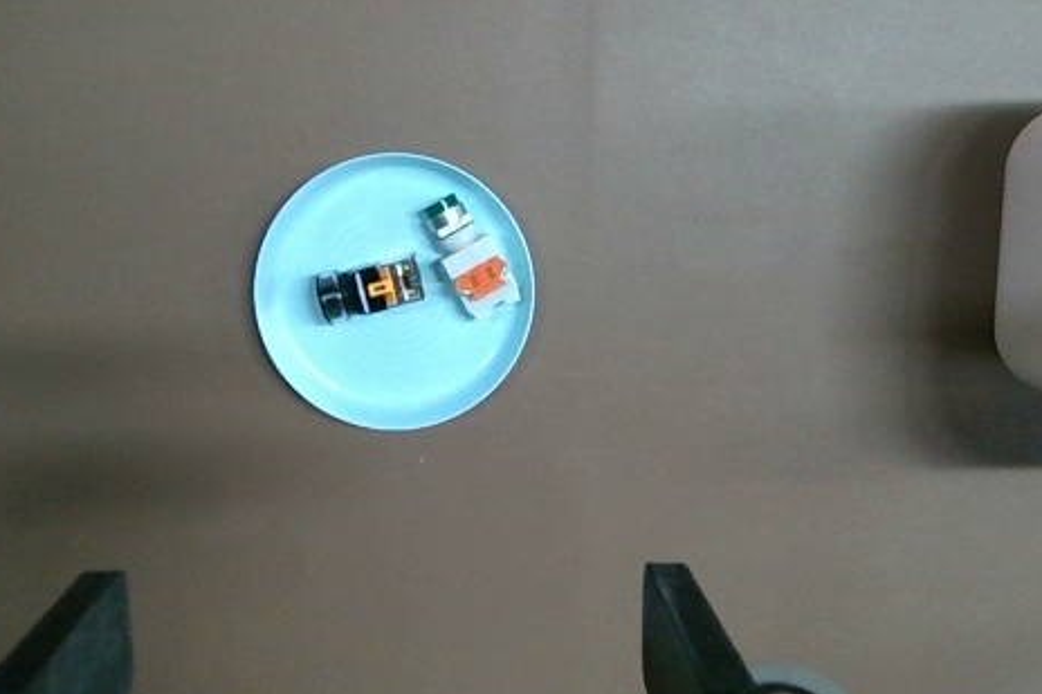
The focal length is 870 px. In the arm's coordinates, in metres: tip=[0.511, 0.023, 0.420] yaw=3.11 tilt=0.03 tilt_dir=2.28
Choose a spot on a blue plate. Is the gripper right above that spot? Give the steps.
Blue plate: pixel (371, 382)
Going straight down, the gripper lands at: (416, 283)
Offset right in the picture: about -0.033 m
Offset up in the picture: about -0.070 m
Picture right, in the arm's axes = (cos(yaw), sin(yaw)) = (cos(3.11), sin(3.11)) = (-1.000, 0.032)
Picture up, in the arm's axes = (-sin(yaw), cos(yaw)) = (-0.032, -1.000)
Move = offset right * picture right + offset up * picture up = -0.033 * (-1.000, 0.032) + (-0.070) * (-0.032, -1.000) = (0.035, 0.069) m
Target = tip + move = (0.511, 0.023) + (0.035, 0.069) = (0.546, 0.092) m
Length of the move = sqrt(0.035^2 + 0.069^2) = 0.077 m
Lined up (within 0.02 m)? 0.077 >= 0.02, so no
